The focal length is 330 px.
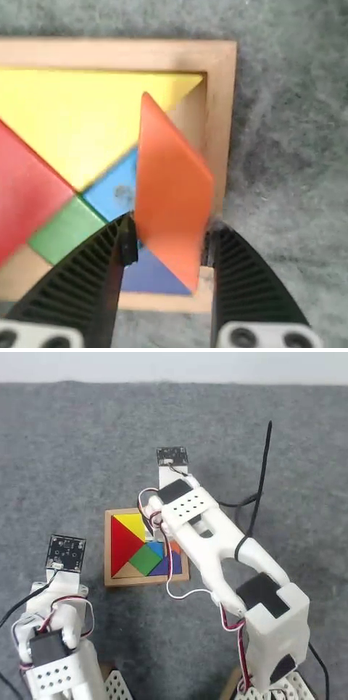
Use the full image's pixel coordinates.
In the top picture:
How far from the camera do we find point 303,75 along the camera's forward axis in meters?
0.127

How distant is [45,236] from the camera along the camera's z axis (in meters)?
0.150

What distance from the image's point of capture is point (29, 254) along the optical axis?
0.510 feet

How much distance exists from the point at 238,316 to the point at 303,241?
0.269ft

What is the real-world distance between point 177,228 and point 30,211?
0.073m

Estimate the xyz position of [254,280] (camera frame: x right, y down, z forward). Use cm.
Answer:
(2.3, 3.1, 9.4)

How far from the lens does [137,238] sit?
0.121 meters

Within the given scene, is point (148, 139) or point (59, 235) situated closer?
point (148, 139)

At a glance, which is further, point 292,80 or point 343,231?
point 343,231

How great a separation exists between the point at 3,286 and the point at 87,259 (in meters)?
0.091

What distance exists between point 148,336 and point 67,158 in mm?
107

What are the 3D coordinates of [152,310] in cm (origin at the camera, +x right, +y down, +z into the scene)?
(-1.1, 7.1, 17.1)

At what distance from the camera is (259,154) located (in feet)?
0.454

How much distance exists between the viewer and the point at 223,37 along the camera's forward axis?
125mm

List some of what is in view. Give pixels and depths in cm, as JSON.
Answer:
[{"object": "tray", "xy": [220, 108], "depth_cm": 12.4}]

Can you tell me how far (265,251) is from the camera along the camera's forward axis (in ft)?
0.506

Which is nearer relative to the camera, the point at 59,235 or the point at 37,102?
the point at 37,102

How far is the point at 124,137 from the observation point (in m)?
0.130
